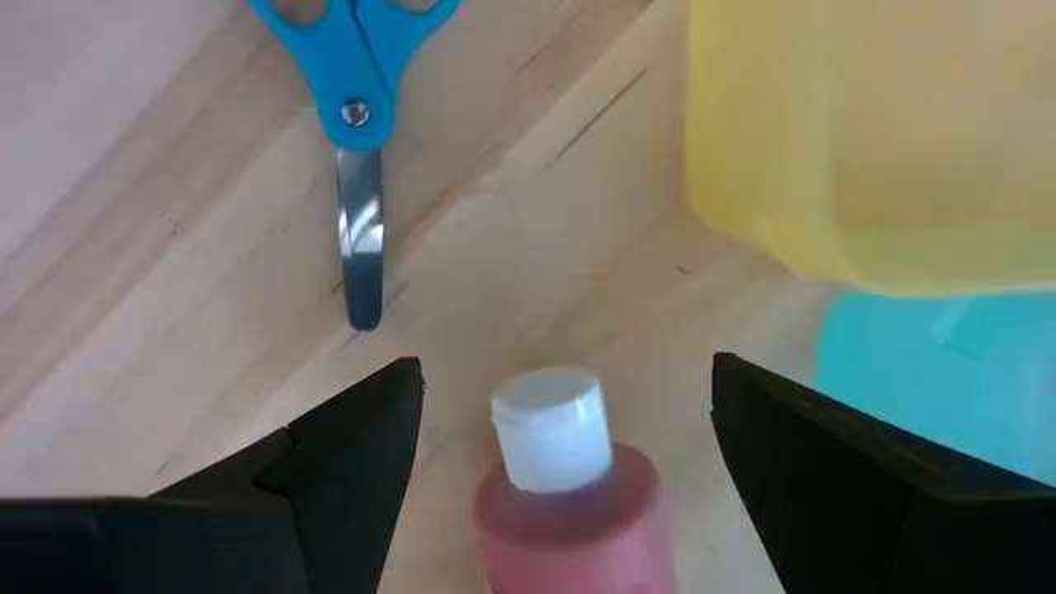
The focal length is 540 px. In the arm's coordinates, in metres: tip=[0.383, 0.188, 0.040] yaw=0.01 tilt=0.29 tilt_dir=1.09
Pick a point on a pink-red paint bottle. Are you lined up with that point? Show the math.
Pink-red paint bottle: at (561, 494)
Going straight down, the gripper lands at: (538, 337)
Offset right in the picture ≈ 0.001 m
Offset up in the picture ≈ -0.032 m
Picture right, in the arm's axes = (cos(yaw), sin(yaw)) = (cos(0.01), sin(0.01)) = (1.000, 0.010)
Picture up, in the arm's axes = (-sin(yaw), cos(yaw)) = (-0.010, 1.000)
Move = offset right * picture right + offset up * picture up = 0.001 * (1.000, 0.010) + (-0.032) * (-0.010, 1.000) = (0.001, -0.032) m
Goal = tip + move = (0.383, 0.188) + (0.001, -0.032) = (0.384, 0.156) m
Distance to move = sqrt(0.001^2 + (-0.032)^2) = 0.032 m
Lined up (within 0.02 m)? 0.032 >= 0.02, so no
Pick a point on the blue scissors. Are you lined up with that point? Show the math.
Blue scissors: at (352, 66)
Going straight down, the gripper lands at: (538, 337)
Offset right in the picture ≈ -0.049 m
Offset up in the picture ≈ 0.071 m
Picture right, in the arm's axes = (cos(yaw), sin(yaw)) = (cos(0.01), sin(0.01)) = (1.000, 0.010)
Picture up, in the arm's axes = (-sin(yaw), cos(yaw)) = (-0.010, 1.000)
Move = offset right * picture right + offset up * picture up = -0.049 * (1.000, 0.010) + 0.071 * (-0.010, 1.000) = (-0.050, 0.071) m
Goal = tip + move = (0.383, 0.188) + (-0.050, 0.071) = (0.333, 0.259) m
Distance to move = sqrt((-0.050)^2 + 0.071^2) = 0.087 m
Lined up (within 0.02 m)? 0.087 >= 0.02, so no
